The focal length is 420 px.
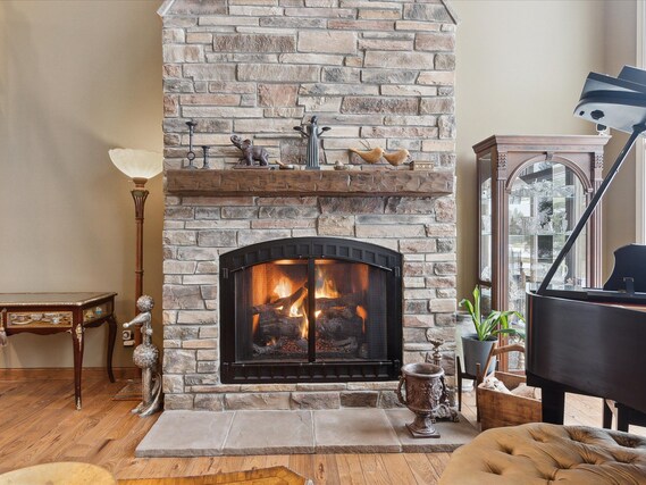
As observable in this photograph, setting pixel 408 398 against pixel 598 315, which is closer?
pixel 598 315

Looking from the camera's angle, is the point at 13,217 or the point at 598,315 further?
the point at 13,217

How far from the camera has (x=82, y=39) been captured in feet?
10.8

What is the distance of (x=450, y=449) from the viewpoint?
2.29m

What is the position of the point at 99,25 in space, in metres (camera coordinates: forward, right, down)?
(3.28, -1.79, -1.74)

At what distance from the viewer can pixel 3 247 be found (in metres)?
3.26

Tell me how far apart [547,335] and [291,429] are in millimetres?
1492

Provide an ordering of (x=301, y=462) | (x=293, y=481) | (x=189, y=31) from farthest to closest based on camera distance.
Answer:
(x=189, y=31) > (x=301, y=462) > (x=293, y=481)

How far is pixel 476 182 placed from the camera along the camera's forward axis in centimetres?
352

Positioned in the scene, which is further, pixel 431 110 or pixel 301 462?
pixel 431 110

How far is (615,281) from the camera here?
2.23 m

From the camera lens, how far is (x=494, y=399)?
239cm

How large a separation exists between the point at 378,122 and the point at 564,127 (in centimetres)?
187

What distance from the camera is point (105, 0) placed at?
327 cm

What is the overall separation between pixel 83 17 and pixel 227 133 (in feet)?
5.79

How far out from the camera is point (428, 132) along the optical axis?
2.81 meters

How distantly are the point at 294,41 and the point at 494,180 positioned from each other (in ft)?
5.77

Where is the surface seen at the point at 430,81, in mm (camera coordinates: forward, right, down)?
(2802, 715, -1072)

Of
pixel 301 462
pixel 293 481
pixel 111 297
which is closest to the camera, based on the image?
pixel 293 481

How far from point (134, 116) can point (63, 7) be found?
3.35 ft

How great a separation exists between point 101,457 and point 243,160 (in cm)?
185

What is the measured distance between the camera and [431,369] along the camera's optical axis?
8.00 ft

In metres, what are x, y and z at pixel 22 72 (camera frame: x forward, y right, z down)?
(3.27, -2.42, -1.37)
